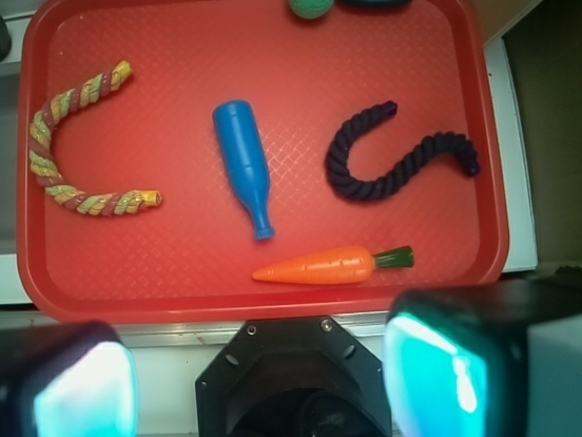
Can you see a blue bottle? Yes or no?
Yes.
